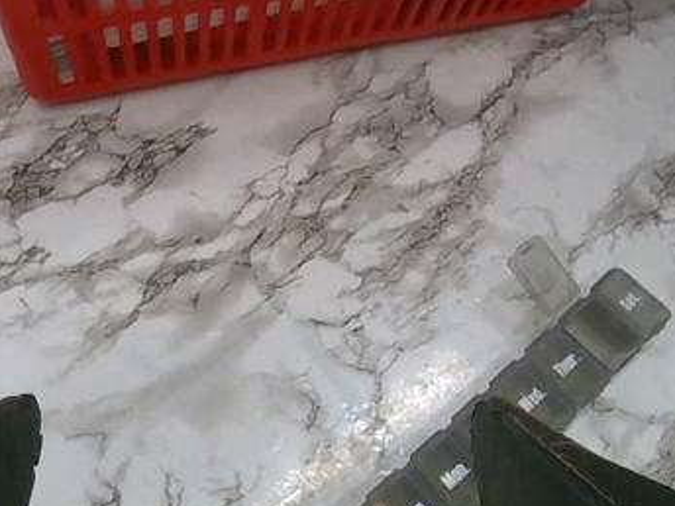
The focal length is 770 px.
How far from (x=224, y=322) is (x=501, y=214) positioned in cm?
17.7

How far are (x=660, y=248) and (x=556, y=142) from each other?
9.0 cm

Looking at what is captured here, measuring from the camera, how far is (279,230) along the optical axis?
423mm

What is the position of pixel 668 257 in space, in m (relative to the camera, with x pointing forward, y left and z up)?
(0.464, -0.193, -0.004)

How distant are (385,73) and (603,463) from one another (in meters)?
0.42

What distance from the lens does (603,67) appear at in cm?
54.1

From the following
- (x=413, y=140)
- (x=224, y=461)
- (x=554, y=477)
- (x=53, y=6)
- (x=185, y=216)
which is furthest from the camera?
(x=413, y=140)

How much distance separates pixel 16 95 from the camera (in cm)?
43.8

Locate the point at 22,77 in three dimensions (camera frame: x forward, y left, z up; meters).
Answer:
(0.407, 0.168, 0.093)

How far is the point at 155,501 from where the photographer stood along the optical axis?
0.33 metres

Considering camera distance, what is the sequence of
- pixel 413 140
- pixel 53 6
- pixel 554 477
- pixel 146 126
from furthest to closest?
pixel 413 140
pixel 146 126
pixel 53 6
pixel 554 477

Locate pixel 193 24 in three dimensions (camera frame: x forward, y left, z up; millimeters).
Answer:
(422, 79, 123)

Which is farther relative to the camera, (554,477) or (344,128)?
(344,128)

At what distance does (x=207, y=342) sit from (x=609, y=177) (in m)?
0.27

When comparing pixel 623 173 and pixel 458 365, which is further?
pixel 623 173

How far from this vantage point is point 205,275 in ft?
1.31

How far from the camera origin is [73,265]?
388mm

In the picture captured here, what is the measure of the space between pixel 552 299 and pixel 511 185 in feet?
0.26

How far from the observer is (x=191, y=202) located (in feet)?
1.38

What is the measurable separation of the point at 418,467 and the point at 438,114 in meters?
0.24

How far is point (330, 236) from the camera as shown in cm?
42.7

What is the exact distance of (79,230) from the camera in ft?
1.31

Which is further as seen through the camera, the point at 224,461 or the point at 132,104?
the point at 132,104
